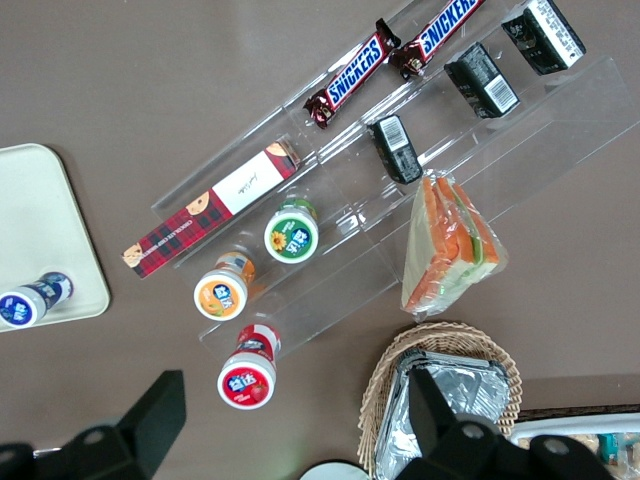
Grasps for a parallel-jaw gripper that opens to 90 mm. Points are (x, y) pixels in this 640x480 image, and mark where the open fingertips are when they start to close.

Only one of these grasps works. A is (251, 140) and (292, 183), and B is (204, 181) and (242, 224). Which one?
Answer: B

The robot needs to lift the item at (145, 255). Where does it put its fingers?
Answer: [[208, 182], [226, 228]]

